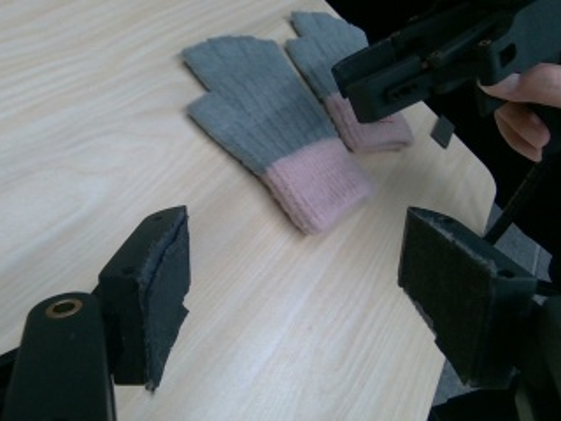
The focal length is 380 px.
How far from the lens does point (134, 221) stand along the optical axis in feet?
0.646

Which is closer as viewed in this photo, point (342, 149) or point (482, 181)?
point (342, 149)

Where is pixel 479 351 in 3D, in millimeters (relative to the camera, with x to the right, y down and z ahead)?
(39, 27, 75)

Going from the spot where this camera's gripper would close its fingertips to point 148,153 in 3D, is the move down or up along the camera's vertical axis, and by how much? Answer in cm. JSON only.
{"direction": "up", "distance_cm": 4.1}

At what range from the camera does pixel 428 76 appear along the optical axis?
0.199 meters

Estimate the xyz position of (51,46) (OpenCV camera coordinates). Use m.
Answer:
(-0.135, -0.097, 0.217)

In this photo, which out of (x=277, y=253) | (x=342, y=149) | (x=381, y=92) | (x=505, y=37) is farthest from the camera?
(x=342, y=149)

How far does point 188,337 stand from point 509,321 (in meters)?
0.149

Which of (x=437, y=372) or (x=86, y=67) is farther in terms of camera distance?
(x=437, y=372)

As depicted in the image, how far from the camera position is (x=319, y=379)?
211 millimetres

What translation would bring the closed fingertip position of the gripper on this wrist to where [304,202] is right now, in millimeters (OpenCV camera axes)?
(10, -12, 122)

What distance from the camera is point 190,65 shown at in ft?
0.843

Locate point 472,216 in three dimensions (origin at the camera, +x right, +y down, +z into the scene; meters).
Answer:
(0.176, 0.006, 0.356)

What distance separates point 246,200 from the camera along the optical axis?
23.9cm

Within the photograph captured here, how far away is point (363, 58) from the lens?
245 millimetres

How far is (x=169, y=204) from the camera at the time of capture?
0.211m

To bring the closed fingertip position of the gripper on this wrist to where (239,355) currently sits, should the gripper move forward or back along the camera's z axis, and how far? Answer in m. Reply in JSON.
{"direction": "forward", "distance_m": 0.081}

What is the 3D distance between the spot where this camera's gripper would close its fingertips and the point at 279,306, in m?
0.115

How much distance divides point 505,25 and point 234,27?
20.0cm

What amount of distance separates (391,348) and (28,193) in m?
0.225

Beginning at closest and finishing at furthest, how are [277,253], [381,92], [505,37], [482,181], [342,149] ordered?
1. [505,37]
2. [381,92]
3. [277,253]
4. [342,149]
5. [482,181]

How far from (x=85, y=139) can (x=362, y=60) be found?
17.4cm

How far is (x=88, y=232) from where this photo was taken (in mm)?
183

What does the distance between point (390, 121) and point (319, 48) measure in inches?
3.61

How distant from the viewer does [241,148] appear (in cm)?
24.0

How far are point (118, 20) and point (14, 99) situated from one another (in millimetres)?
95

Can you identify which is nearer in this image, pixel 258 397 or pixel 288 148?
pixel 258 397
